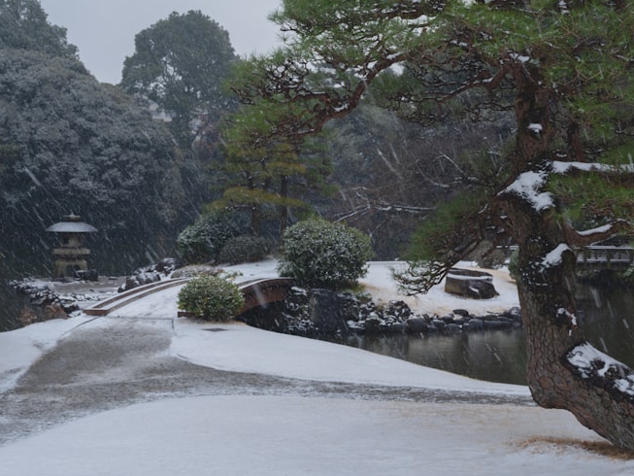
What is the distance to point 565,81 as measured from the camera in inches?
171

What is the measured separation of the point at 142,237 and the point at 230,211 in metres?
10.1

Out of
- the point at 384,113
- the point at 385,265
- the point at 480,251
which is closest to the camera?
the point at 385,265

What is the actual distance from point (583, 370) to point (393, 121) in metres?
24.0

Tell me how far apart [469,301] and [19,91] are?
2106 cm

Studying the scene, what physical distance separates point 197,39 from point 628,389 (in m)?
37.0

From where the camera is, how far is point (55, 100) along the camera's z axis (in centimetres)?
2790

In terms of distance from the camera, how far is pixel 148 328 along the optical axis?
11.1 meters

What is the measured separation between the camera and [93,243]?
93.7ft

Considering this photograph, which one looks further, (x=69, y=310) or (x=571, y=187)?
(x=69, y=310)

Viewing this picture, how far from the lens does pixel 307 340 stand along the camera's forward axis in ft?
37.1

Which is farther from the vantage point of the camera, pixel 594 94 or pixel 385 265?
pixel 385 265

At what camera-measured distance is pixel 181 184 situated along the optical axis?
30243mm

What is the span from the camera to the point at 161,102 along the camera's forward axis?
121 ft

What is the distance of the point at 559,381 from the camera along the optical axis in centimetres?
464

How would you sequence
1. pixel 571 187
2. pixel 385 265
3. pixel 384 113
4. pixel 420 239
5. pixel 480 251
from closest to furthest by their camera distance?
pixel 571 187, pixel 420 239, pixel 385 265, pixel 480 251, pixel 384 113

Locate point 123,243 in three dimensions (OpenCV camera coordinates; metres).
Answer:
(-8.39, 0.21, 29.22)

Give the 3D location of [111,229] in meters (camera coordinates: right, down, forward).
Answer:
(-8.78, -0.38, 28.71)

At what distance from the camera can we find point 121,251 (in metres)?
29.0

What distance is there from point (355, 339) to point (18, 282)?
11.7 m

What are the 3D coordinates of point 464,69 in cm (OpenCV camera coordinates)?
(130, -148, 569)

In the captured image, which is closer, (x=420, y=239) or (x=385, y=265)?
(x=420, y=239)

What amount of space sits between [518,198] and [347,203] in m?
19.6
